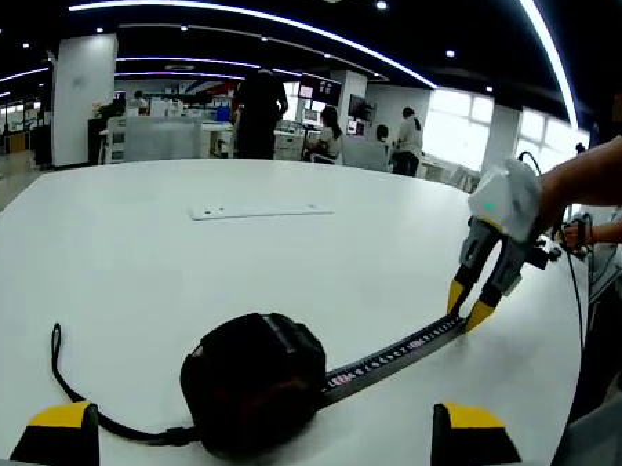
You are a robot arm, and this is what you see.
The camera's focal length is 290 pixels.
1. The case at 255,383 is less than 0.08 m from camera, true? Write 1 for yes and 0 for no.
0
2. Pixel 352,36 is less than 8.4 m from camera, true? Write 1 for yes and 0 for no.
1
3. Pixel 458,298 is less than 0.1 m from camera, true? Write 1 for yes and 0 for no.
0
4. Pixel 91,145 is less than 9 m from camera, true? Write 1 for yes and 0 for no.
1
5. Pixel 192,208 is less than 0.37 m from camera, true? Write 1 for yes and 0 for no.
0
